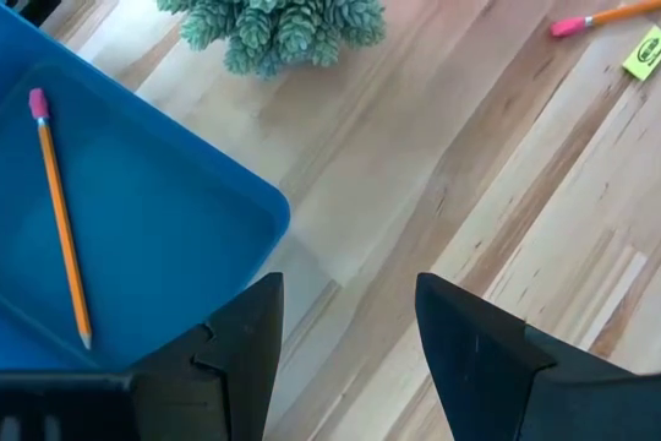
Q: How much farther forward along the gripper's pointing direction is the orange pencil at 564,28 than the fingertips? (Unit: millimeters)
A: For the fingertips to be even with the orange pencil at 564,28, the arm must advance 254 millimeters.
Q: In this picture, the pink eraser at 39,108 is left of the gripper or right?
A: From the hand's current position, the pink eraser at 39,108 is to the left.
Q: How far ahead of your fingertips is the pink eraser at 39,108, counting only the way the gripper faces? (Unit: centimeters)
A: Along where the gripper points, the separation between its tips and the pink eraser at 39,108 is 21.1 centimeters.
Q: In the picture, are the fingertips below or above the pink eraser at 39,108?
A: In the picture, the fingertips are below the pink eraser at 39,108.
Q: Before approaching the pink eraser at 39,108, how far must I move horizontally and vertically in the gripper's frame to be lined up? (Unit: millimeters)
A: The alignment correction needed for the pink eraser at 39,108 in the end effector's frame is 223 millimeters left and 36 millimeters up.
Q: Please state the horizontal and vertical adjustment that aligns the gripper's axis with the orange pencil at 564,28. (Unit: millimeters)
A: In the tool frame, pointing the fingers straight at the orange pencil at 564,28 calls for a shift of 185 millimeters right and 95 millimeters up.
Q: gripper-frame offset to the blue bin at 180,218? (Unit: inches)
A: The TCP reaches the blue bin at 180,218 after a tool-frame translation of 4.6 inches left, 1.7 inches down and 7.3 inches forward.
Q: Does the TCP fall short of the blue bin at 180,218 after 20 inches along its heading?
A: no
